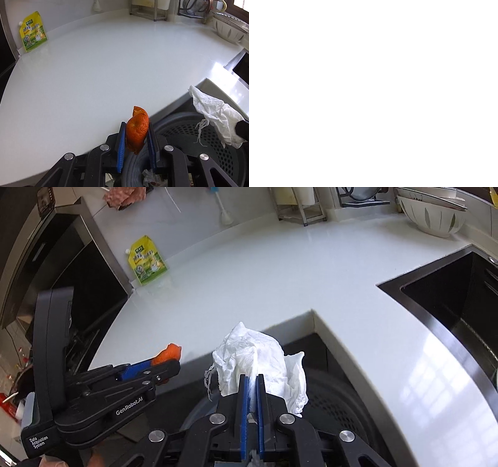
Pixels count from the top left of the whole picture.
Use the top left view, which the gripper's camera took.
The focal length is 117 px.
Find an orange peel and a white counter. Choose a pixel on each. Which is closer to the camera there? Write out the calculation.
Orange peel: pixel (137, 131), depth ≈ 10.3 cm
White counter: pixel (98, 67), depth ≈ 22.1 cm
Compare the depths: 10.3 < 22.1
Answer: orange peel
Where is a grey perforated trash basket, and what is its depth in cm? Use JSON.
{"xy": [222, 151], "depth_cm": 21.6}
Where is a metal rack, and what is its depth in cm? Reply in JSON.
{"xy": [155, 5], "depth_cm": 39.9}
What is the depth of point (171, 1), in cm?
40.5
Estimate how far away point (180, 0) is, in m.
0.39
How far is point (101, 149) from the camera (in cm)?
7.6
